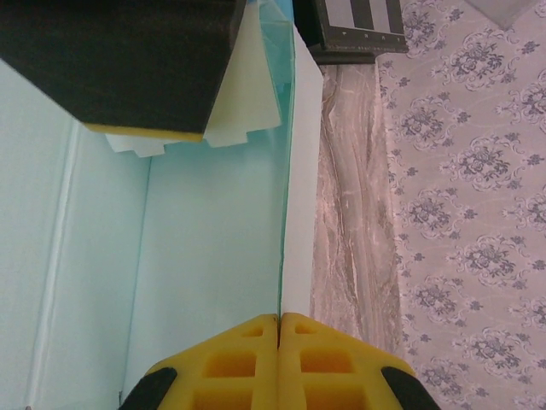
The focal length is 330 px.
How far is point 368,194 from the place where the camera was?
0.38 metres

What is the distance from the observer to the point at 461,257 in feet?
1.36

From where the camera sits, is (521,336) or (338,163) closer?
(338,163)

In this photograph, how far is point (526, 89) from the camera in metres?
0.35

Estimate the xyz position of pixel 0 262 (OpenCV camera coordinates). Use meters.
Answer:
(-0.106, 0.022, 0.127)

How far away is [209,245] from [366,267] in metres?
0.25

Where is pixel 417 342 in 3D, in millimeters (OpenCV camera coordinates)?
(202, 193, 466)

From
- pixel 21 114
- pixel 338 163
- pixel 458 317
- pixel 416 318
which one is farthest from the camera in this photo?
pixel 416 318

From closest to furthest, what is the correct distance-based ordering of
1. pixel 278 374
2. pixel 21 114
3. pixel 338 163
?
1. pixel 278 374
2. pixel 21 114
3. pixel 338 163

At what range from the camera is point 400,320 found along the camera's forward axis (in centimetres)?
43.1

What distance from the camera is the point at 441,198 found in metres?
0.42

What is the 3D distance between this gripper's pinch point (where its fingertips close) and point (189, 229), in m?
0.08

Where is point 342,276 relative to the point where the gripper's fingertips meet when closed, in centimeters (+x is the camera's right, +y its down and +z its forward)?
(6.7, 3.5, 23.6)

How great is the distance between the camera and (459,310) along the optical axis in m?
0.42

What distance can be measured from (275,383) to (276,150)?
0.10m

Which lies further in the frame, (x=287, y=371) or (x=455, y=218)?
(x=455, y=218)

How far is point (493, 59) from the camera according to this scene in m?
0.36

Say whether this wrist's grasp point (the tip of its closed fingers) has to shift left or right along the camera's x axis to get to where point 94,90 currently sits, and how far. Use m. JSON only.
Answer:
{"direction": "left", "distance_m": 0.044}

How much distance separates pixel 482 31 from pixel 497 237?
23.3 centimetres

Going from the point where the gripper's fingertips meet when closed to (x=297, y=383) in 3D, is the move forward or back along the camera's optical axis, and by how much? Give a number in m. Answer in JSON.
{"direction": "back", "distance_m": 0.034}

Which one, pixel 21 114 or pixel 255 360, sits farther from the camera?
pixel 21 114

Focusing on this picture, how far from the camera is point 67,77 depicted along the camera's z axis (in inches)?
2.96

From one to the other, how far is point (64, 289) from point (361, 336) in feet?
0.98

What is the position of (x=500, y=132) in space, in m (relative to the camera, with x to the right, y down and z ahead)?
(0.252, -0.081, 0.367)

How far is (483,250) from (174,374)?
0.43 metres

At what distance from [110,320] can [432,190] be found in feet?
1.29

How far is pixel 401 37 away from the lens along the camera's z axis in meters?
0.35
